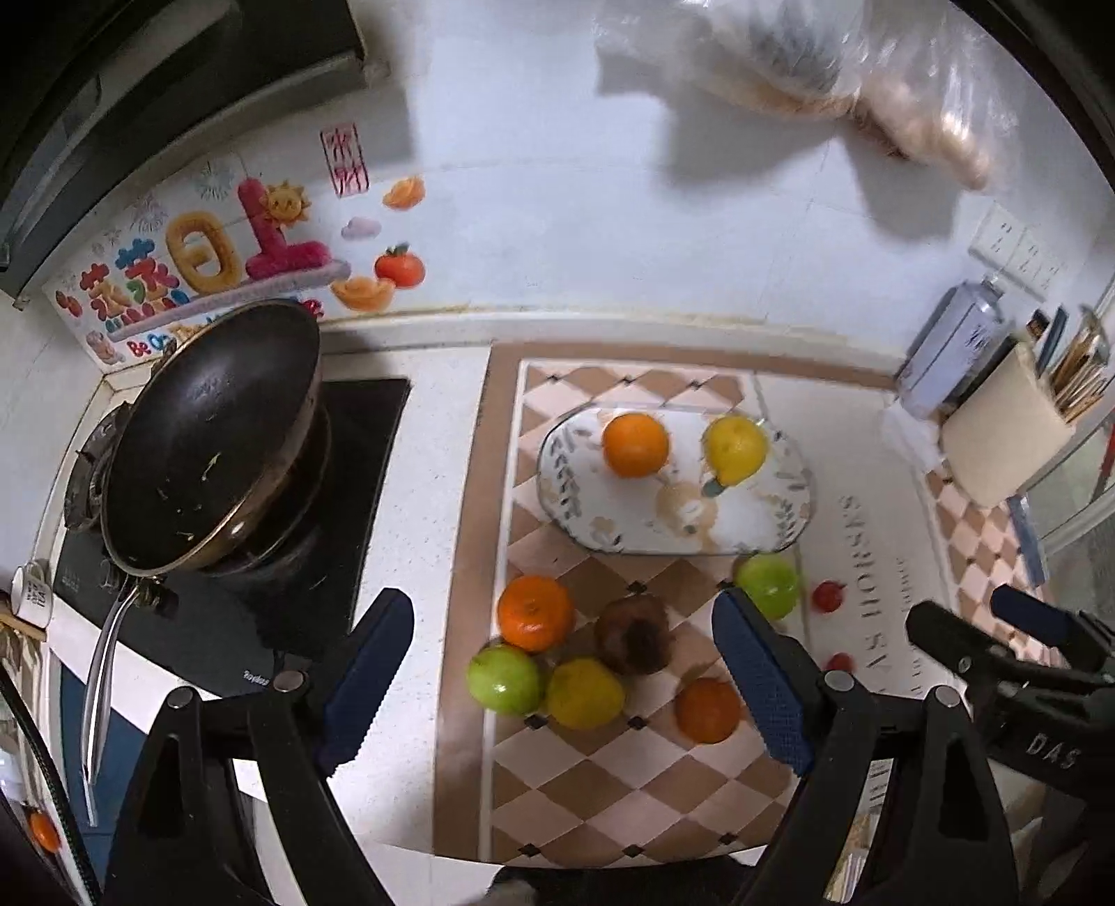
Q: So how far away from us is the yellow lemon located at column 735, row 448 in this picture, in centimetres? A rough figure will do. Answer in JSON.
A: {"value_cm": 37}
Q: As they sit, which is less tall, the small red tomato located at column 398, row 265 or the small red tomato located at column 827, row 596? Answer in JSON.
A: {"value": "small red tomato located at column 827, row 596"}
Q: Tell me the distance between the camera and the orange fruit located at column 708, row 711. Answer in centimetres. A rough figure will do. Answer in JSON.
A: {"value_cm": 27}
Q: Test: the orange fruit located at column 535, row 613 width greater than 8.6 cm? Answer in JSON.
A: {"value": false}
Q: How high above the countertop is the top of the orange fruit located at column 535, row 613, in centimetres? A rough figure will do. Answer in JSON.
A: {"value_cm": 5}
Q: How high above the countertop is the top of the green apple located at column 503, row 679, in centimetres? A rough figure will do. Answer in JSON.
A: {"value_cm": 5}
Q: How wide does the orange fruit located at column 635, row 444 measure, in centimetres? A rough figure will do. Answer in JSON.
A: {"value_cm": 6}
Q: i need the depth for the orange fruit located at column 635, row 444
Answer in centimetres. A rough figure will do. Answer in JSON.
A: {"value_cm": 38}
